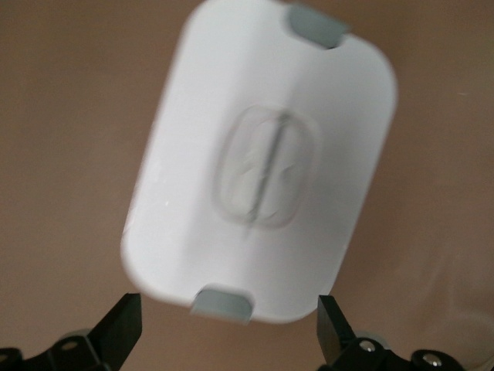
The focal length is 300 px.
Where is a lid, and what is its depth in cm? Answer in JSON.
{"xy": [231, 115], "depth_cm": 30.7}
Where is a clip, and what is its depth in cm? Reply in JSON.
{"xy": [221, 301], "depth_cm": 31.8}
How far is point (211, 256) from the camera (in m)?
0.32
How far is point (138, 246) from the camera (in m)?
0.30
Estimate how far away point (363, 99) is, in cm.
32.8
